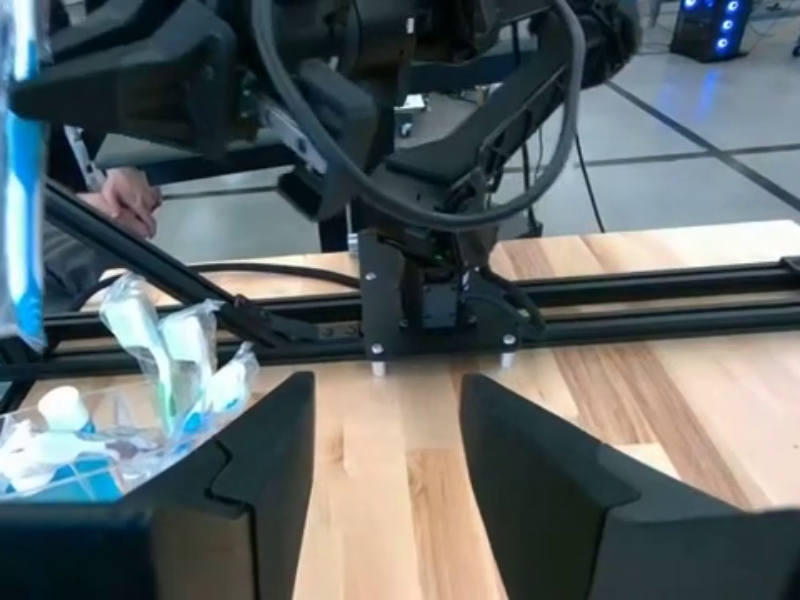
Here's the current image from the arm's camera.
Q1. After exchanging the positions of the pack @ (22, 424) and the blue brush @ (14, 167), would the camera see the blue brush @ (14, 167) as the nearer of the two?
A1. No.

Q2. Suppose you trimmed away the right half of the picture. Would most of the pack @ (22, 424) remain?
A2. Yes.

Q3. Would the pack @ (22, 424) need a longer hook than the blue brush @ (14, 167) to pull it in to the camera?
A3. Yes.

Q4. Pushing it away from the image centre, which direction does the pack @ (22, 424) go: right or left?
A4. Left.

